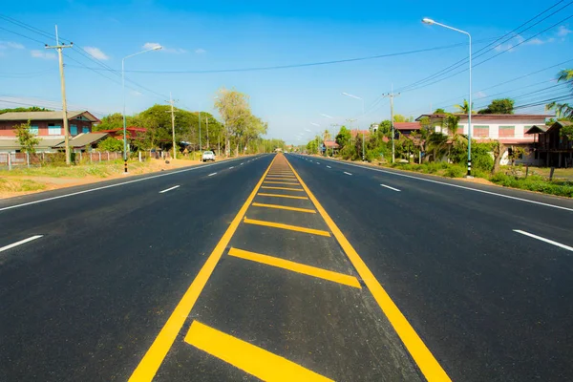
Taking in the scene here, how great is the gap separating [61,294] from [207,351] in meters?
2.16

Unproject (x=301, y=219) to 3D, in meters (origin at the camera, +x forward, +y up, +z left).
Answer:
(8.34, -0.64, -0.34)

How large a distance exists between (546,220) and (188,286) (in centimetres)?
836

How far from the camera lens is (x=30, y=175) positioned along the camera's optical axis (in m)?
20.4

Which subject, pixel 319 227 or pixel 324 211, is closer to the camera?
pixel 319 227

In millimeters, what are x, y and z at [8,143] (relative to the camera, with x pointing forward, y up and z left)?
(48312, 6228, 36677)

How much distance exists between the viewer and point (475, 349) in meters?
2.95

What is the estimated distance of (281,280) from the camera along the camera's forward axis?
4.45 m

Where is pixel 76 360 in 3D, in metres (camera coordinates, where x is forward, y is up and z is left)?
(2.78, -1.28, 1.59)

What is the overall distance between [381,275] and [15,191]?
16390 mm

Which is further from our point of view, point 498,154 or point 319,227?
point 498,154

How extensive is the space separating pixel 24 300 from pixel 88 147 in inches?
1884

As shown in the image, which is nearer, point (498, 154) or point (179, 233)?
point (179, 233)

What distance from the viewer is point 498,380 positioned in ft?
8.42

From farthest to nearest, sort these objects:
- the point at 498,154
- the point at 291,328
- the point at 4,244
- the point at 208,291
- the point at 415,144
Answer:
the point at 415,144, the point at 498,154, the point at 4,244, the point at 208,291, the point at 291,328

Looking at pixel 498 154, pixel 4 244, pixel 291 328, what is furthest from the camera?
pixel 498 154

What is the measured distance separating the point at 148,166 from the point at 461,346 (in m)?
34.3

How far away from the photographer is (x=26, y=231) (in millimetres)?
7188

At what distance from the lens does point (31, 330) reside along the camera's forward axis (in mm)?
3221

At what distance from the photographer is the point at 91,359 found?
2.79 m

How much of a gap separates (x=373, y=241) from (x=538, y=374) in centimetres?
378

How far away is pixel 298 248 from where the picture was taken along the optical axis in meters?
5.82

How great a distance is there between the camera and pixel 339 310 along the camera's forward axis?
11.8 feet
